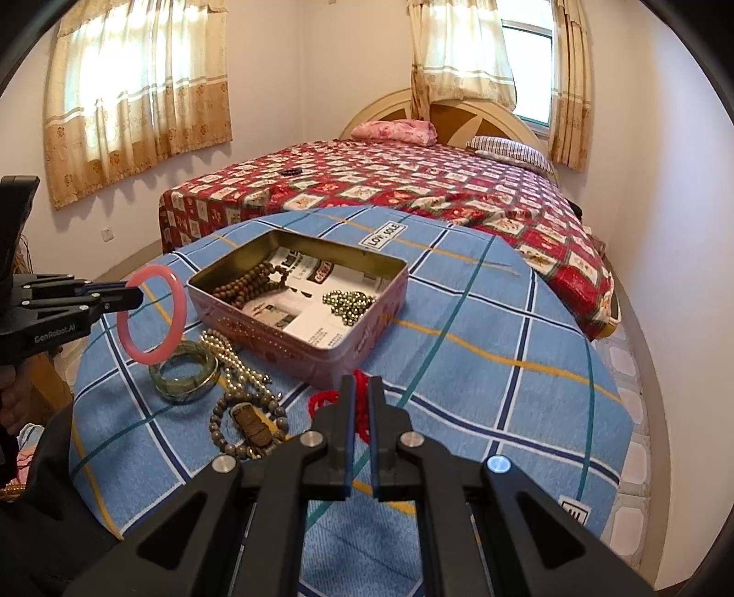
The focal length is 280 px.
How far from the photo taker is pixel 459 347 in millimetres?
245

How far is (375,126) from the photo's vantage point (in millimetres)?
1789

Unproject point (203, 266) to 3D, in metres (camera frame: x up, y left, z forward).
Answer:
(0.068, 0.224, 0.362)

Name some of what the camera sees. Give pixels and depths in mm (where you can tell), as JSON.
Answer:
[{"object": "red cord", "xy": [362, 413]}, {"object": "tin", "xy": [357, 344], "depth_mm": 219}, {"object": "pearl necklace", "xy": [234, 363]}, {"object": "green bangle", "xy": [187, 371]}]

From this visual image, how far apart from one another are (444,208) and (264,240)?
38.0 centimetres

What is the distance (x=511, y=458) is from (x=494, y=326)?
145 mm

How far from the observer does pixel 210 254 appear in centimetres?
38.6

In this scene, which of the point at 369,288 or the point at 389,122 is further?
the point at 389,122

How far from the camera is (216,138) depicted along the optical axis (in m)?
1.693

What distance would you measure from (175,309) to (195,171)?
223.3cm

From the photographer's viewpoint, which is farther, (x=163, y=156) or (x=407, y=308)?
(x=163, y=156)

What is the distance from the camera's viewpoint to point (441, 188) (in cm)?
72.0

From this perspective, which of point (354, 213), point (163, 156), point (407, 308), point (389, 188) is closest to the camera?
point (407, 308)

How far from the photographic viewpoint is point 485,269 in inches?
13.49

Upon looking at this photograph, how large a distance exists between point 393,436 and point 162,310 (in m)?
0.328

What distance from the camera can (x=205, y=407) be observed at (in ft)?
0.655

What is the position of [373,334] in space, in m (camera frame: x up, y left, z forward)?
(-0.019, -0.013, 0.244)

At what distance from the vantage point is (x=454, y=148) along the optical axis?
188.0 cm
